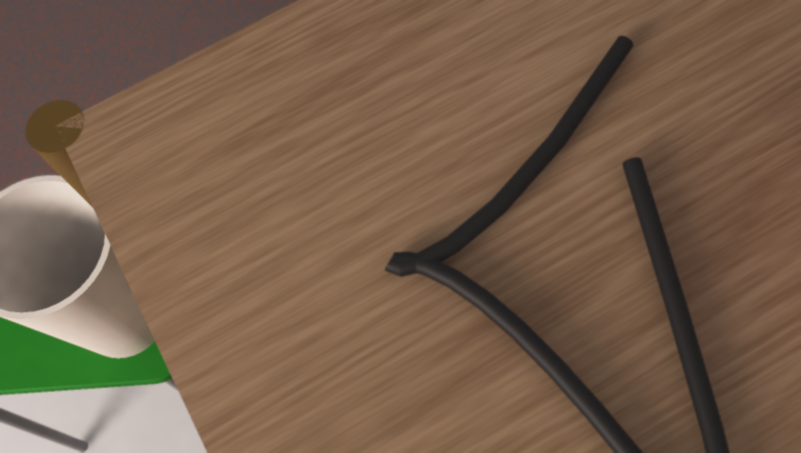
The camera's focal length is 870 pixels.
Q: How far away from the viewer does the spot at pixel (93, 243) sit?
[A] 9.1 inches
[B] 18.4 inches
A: [B]
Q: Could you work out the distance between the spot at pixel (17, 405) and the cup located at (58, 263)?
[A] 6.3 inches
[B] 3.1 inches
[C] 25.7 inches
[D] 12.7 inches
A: [D]
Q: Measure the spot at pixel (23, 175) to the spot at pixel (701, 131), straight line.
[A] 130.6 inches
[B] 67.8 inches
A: [B]
